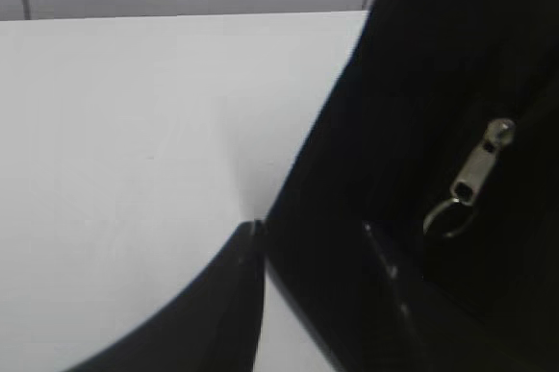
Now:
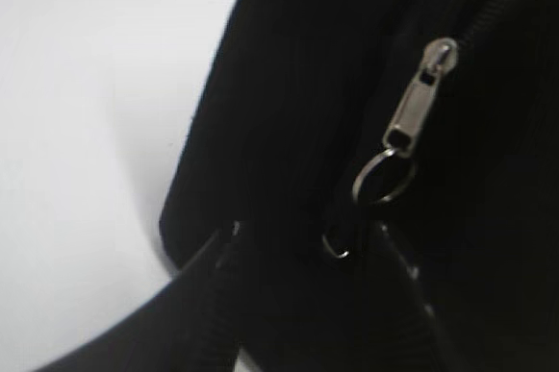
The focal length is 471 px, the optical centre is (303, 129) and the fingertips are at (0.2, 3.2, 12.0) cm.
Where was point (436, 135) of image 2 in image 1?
[492, 192]
